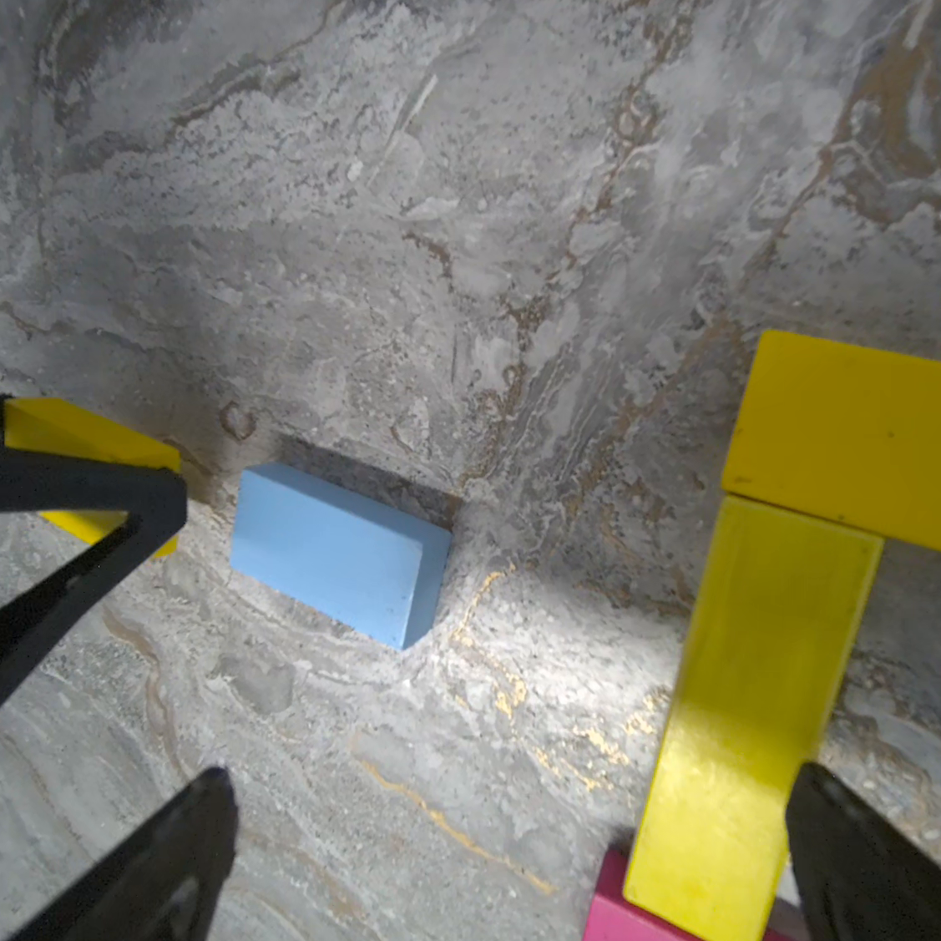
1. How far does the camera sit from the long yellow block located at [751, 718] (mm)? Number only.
115
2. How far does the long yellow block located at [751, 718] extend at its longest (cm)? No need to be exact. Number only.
9
